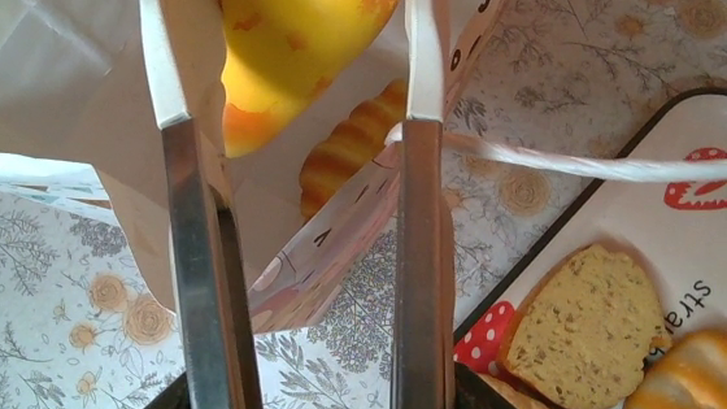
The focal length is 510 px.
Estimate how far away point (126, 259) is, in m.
0.41
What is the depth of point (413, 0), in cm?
9.8
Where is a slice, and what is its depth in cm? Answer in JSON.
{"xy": [578, 342], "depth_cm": 33.2}
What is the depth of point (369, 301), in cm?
37.8
